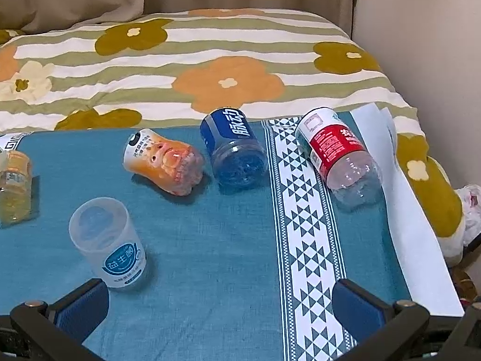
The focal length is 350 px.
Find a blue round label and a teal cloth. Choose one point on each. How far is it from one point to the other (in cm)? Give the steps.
Blue round label: pixel (122, 259), depth ≈ 30.6 cm
Teal cloth: pixel (205, 309), depth ≈ 32.2 cm
Gap across the image ≈ 9.1 cm
Depth gap = 32.2 - 30.6 = 1.6 cm
Straight-line distance = √(gap across the image² + depth gap²) = √(9.1² + 1.6²) = 9.2 cm
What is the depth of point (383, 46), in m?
1.10
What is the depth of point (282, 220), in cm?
38.5
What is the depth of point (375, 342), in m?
0.07
